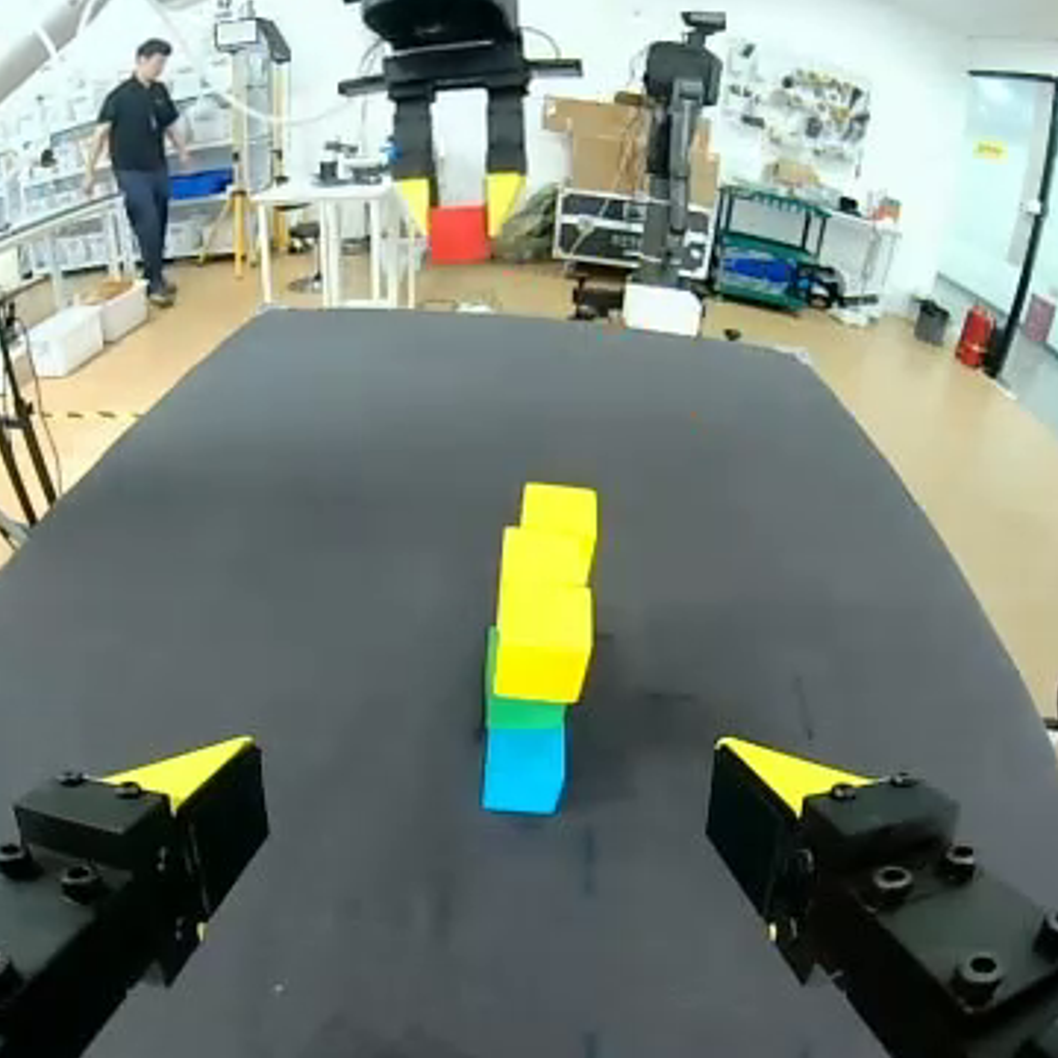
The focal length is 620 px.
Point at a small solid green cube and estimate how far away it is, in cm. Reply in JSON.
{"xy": [501, 712], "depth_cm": 23.4}
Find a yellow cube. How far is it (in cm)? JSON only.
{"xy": [545, 624], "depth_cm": 20.4}
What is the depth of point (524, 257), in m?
3.921
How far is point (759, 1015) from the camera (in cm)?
16.4
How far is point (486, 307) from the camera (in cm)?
312.5
